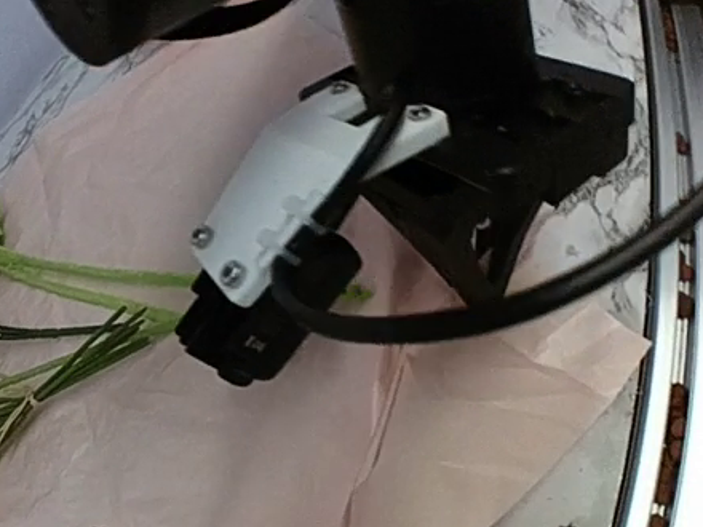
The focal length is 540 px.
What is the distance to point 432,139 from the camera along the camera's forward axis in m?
0.138

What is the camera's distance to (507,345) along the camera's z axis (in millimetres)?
214

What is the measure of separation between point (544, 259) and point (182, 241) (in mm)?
209

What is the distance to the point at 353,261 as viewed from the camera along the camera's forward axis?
0.147 meters

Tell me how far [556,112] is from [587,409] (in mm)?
115

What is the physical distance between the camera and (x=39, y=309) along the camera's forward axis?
33.9 centimetres

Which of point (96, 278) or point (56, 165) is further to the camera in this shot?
point (56, 165)

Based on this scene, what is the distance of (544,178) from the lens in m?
0.129

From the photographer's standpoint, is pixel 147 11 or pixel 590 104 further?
pixel 590 104

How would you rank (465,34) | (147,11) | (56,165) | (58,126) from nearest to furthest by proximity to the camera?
(147,11)
(465,34)
(56,165)
(58,126)

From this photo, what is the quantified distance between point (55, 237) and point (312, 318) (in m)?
0.336

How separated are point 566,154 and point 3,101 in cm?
73.6

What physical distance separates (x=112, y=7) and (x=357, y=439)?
185 millimetres

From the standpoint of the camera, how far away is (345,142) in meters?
0.142

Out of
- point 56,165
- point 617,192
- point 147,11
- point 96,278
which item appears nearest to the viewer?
point 147,11

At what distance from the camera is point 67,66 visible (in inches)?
24.08

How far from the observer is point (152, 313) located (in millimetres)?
291

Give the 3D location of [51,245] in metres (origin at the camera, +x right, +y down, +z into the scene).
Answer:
(-0.234, -0.016, 0.378)

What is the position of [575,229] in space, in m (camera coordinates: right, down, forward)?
(0.103, -0.016, 0.232)

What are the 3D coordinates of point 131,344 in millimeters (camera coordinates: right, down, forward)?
(-122, 44, 281)

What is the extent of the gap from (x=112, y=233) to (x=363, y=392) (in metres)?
0.227

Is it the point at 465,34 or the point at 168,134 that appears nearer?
the point at 465,34

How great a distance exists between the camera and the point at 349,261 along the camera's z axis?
0.479 ft
